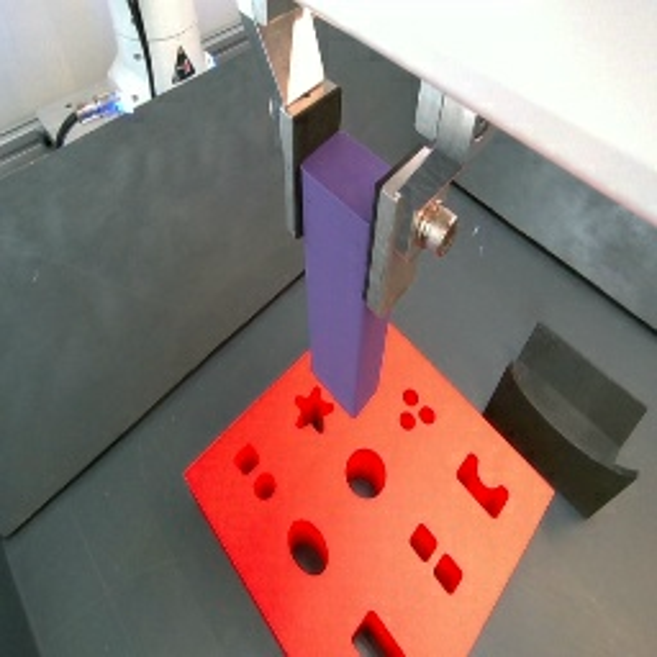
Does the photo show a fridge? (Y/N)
N
